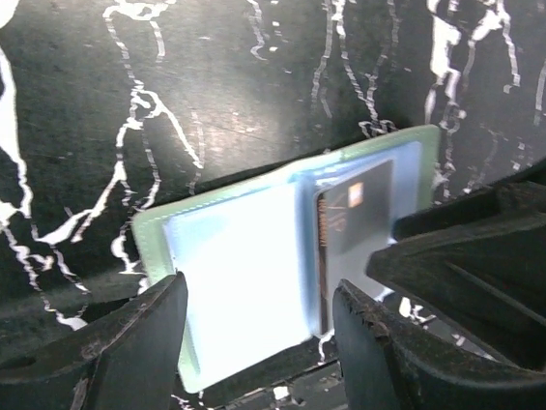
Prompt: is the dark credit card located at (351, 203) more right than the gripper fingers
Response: Yes

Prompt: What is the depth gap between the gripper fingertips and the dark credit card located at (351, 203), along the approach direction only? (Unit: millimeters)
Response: 56

